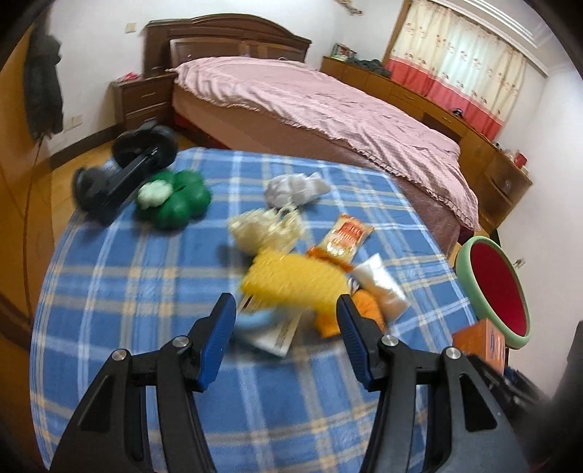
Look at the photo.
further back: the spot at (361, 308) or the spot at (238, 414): spot at (361, 308)
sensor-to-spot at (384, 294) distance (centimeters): 20.5
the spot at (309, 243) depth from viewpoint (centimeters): 26.0
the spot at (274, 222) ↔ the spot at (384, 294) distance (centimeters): 13.0
